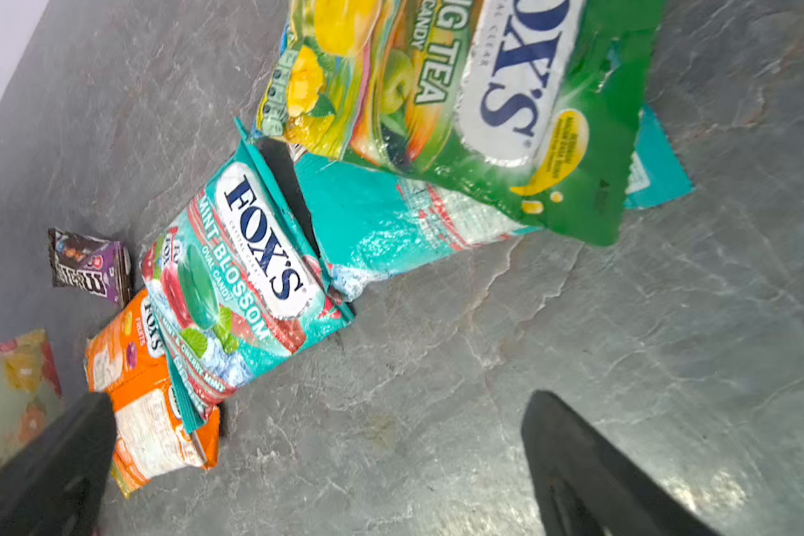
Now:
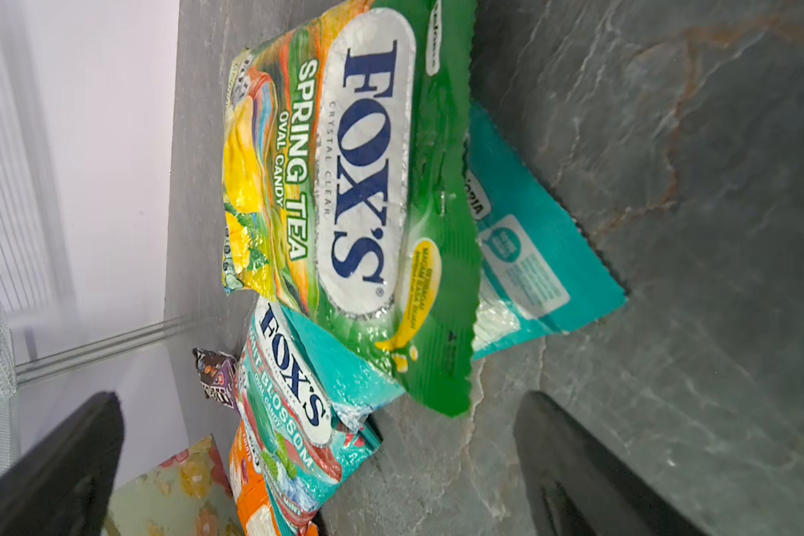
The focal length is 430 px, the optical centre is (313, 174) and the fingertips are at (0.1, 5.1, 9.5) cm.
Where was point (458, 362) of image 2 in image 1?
[610, 203]
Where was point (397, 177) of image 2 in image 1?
[565, 50]
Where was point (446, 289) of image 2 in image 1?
[597, 149]
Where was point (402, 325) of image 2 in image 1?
[539, 176]
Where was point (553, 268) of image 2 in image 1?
[642, 160]
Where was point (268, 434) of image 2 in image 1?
[205, 309]
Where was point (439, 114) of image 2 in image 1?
[611, 9]
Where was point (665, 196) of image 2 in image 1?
[749, 119]
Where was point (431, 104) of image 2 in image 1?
out of view
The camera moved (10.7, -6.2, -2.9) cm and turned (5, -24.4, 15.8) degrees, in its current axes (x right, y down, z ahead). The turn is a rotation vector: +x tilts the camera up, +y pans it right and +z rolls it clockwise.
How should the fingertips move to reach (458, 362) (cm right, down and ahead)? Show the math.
Same point in image 1: (610, 203)
Lens distortion: small
Without the rotation = (610, 203) rotated by (-5, 24.4, -15.8) degrees = (1028, 102)
Disparity in x = 1028 - 458 = 570 px
Pixels from centre = 1028 - 313 = 715 px
Depth = (focal length * move right - pixels from centre * move ahead) / disparity = (430 * 10.7 - 715 * (-2.9)) / 570 = (4601 - (-2073.5)) / 570 = 6674.5 / 570 = 11.7 cm
Right of the camera: about 3.9 cm
Down from the camera: about 4.8 cm
Offset = (right, down, depth) - fingertips = (3.9, 4.8, 11.7) - (0.1, 5.1, 9.5) = (3.8, -0.3, 2.2) cm
Would the fingertips close on that exact spot? no
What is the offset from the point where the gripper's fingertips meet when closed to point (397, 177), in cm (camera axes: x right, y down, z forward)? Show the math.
Same point in image 1: (565, 50)
Lens distortion: small
Without the rotation = (565, 50) rotated by (-5, 24.4, -15.8) degrees = (829, -76)
Disparity in x = 829 - 397 = 432 px
Pixels from centre = 829 - 313 = 516 px
Depth = (focal length * move right - pixels from centre * move ahead) / disparity = (430 * 10.7 - 516 * (-2.9)) / 432 = (4601 - (-1496.4)) / 432 = 6097.4 / 432 = 14.1 cm
Right of the camera = (x - centre x) * depth / focal length = (397 - 313) * 14.1 / 430 = 2.8 cm
Down from the camera = (y - centre y) * depth / focal length = (177 - 174) * 14.1 / 430 = 0.1 cm
Offset = (right, down, depth) - fingertips = (2.8, 0.1, 14.1) - (0.1, 5.1, 9.5) = (2.7, -5.0, 4.6) cm
Would the fingertips close on that exact spot? no
